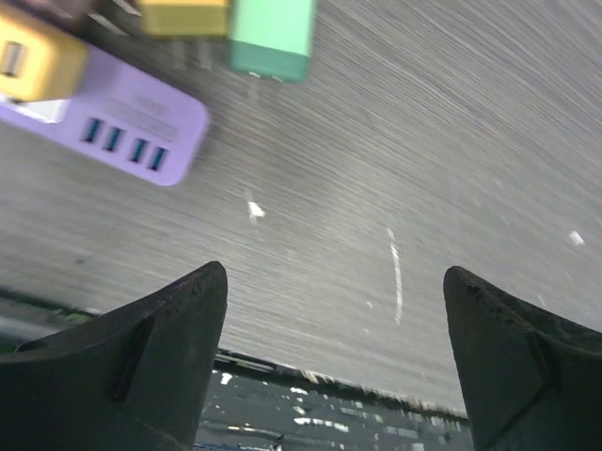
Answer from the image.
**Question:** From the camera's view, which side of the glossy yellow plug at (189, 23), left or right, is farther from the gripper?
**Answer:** left

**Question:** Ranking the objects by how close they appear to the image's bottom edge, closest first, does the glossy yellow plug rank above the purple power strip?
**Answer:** no

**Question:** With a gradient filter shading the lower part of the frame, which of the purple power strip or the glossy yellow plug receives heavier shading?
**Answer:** the purple power strip

